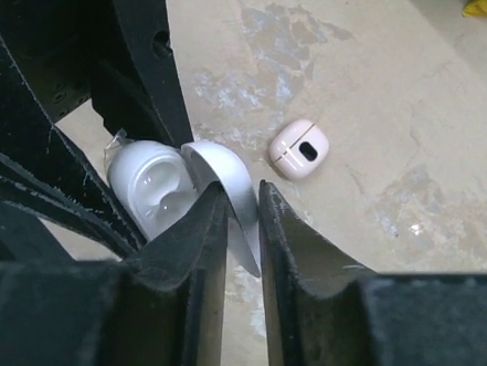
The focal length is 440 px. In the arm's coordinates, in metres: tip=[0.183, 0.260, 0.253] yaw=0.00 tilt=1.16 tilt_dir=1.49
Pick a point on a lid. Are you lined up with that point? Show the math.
Lid: pixel (210, 161)
Spot straight below the gripper: (243, 190)
Error right in the image ≈ -0.012 m
Error up in the image ≈ 0.007 m
Image right, in the arm's axes = (cos(yaw), sin(yaw)) = (cos(0.00), sin(0.00)) = (1.000, 0.000)
Image up, in the arm's axes = (-sin(yaw), cos(yaw)) = (0.000, 1.000)
Move = error right × image right + error up × image up = -0.012 × (1.000, 0.000) + 0.007 × (0.000, 1.000) = (-0.012, 0.007) m
Target = tip + move = (0.183, 0.260) + (-0.012, 0.007) = (0.171, 0.267) m
Length of the move = √((-0.012)² + 0.007²) = 0.014 m
Lined up (within 0.02 m)? 0.014 < 0.02, so yes
